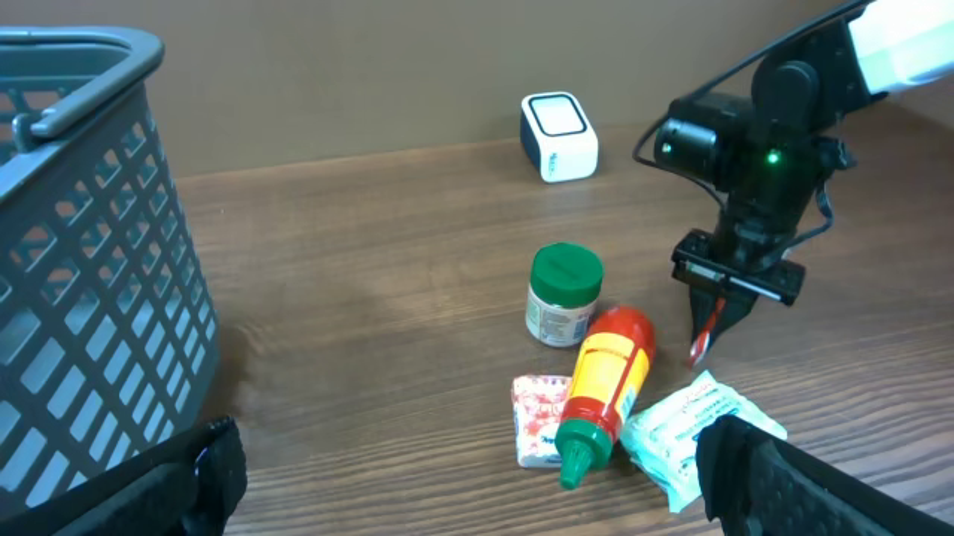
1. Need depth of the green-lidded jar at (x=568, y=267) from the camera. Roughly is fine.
~45 centimetres
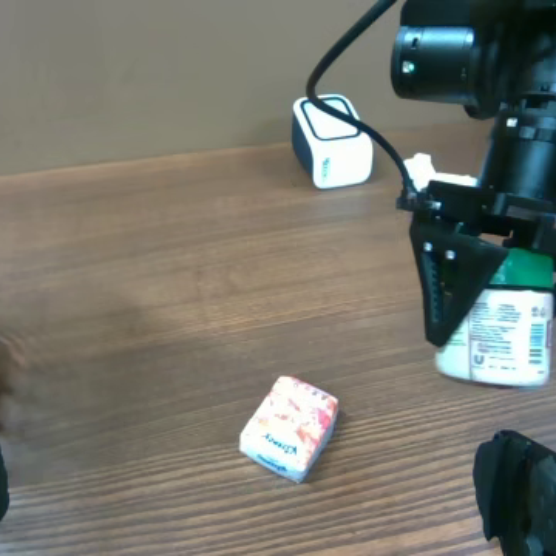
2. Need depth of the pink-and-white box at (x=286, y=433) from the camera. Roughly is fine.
~40 centimetres
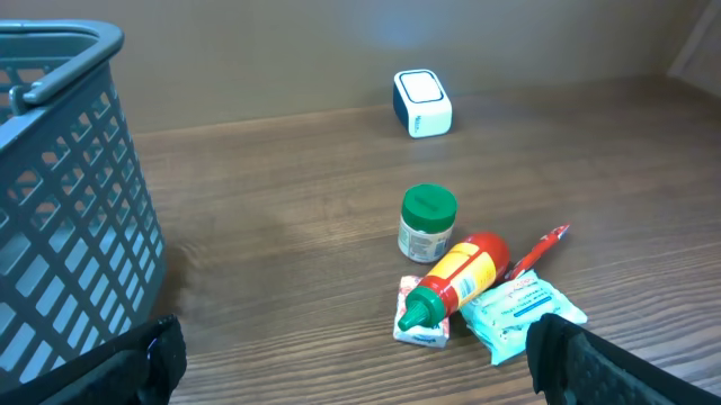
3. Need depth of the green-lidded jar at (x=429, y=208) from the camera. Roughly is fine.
~44 centimetres
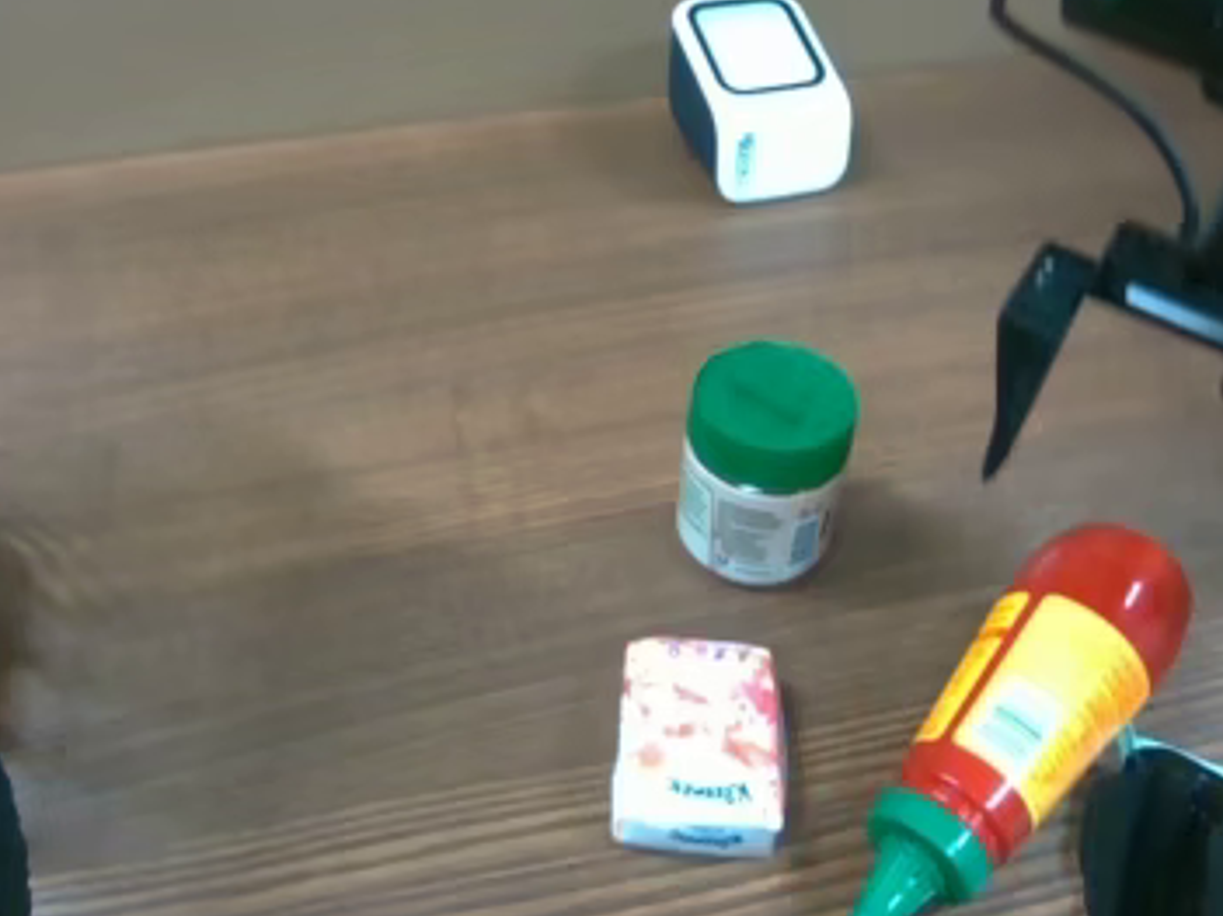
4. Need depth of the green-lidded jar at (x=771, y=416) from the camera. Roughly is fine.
~44 centimetres
